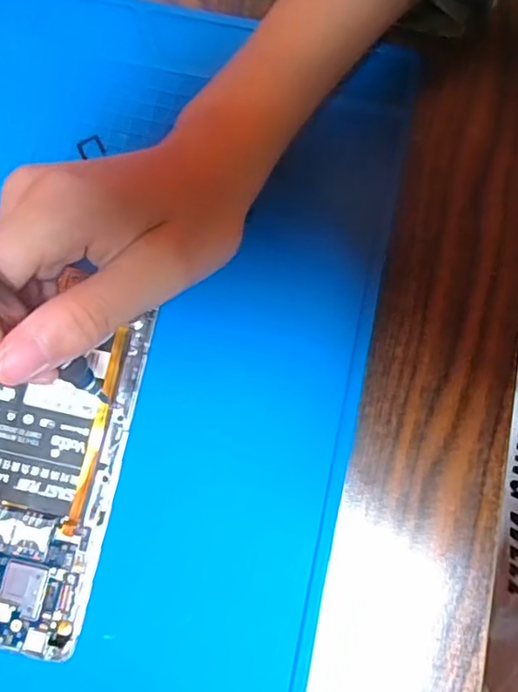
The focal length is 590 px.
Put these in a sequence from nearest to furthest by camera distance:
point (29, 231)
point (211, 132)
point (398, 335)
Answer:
point (29, 231) → point (211, 132) → point (398, 335)

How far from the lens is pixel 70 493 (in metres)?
0.229

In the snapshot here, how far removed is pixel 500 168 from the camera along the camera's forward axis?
26.9cm

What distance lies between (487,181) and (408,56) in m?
0.069

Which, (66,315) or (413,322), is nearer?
(66,315)

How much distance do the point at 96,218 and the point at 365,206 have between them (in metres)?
0.132

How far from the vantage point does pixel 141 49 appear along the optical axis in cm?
26.7

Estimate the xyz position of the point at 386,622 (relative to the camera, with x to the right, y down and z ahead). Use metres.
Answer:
(0.048, 0.103, 0.234)

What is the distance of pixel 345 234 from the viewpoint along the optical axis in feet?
0.838

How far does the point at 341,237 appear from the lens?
25.5cm

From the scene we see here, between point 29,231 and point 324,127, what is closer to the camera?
point 29,231

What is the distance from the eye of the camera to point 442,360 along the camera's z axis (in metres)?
0.247

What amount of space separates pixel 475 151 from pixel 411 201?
0.140 ft

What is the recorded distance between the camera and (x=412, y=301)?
250mm

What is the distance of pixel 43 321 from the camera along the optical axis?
16.1cm

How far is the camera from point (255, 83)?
223 millimetres

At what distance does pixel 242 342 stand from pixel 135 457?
0.064 m

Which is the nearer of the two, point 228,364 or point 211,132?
point 211,132

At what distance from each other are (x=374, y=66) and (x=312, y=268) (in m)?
0.100

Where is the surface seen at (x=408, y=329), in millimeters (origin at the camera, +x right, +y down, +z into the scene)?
(62, -8, 248)

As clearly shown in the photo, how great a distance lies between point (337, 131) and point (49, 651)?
0.236 metres

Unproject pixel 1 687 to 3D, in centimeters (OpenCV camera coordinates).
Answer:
(-9.4, 12.3, 22.3)

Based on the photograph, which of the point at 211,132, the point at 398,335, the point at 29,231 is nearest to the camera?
the point at 29,231
